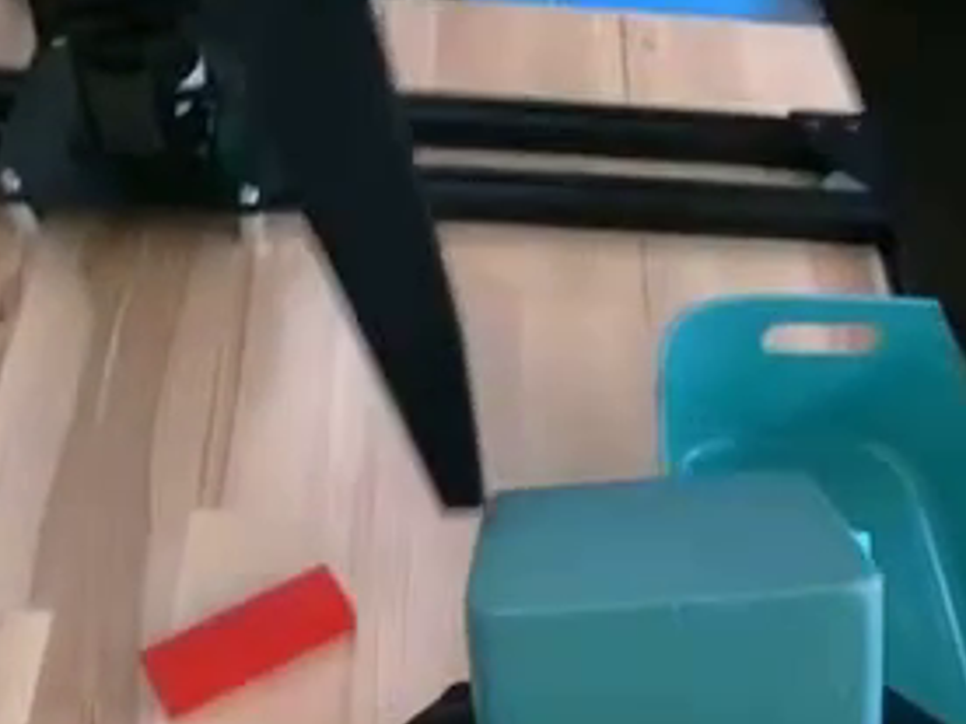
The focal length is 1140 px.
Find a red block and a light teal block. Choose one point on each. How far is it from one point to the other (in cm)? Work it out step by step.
Red block: at (225, 652), depth ≈ 40.6 cm
Light teal block: at (677, 596), depth ≈ 8.3 cm
Difference in the image plane ≈ 13.1 cm
Depth difference = 40.6 − 8.3 = 32.3 cm
Total distance = √(difference in the image plane² + depth difference²) = √(13.1² + 32.3²) = 34.9 cm
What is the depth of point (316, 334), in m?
0.505
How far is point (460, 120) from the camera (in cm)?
56.8
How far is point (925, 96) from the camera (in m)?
0.095
